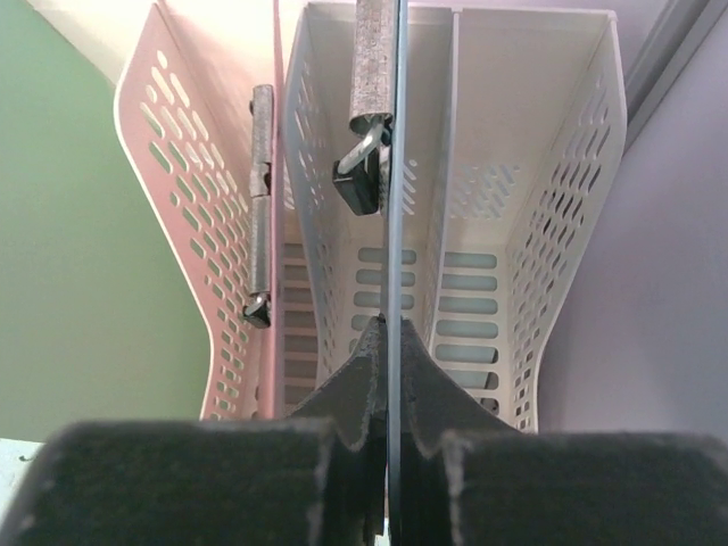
For the spot at pixel [481, 350] and the spot at pixel [466, 52], which is farther from the camera?
The spot at pixel [481, 350], I'd say.
For the spot at pixel [7, 363] and the spot at pixel [241, 208], which is farther from the camera?
The spot at pixel [241, 208], I'd say.
For the spot at pixel [74, 321] and the spot at pixel [323, 281], which is farther from the camera?
The spot at pixel [323, 281], I'd say.
Compute the depth of the spot at pixel [2, 187] in camera coordinates.
Around 26.6 centimetres.
Can you measure the spot at pixel [241, 208] to the spot at pixel [7, 363]?
Estimated: 19.6 centimetres.
